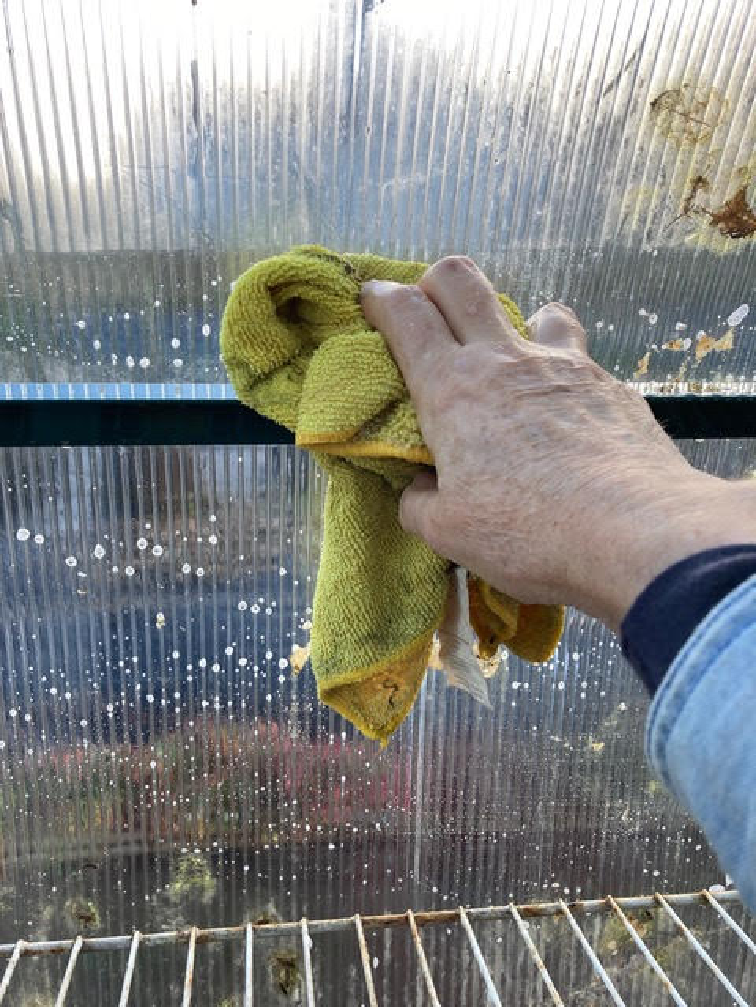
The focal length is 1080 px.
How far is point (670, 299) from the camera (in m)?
0.730
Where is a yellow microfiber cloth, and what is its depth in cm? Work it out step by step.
Position in the image: (367, 477)
Edge pixels: (292, 250), (400, 722)
Size in pixels = √((400 - 292)² + (722 - 250)²) = 484 px
Real size ≈ 24.0 cm
Depth = focal length · real size / size in pixels = 1080 · 24.0 / 484 = 53.6 cm
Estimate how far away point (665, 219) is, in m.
0.698
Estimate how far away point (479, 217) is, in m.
0.685
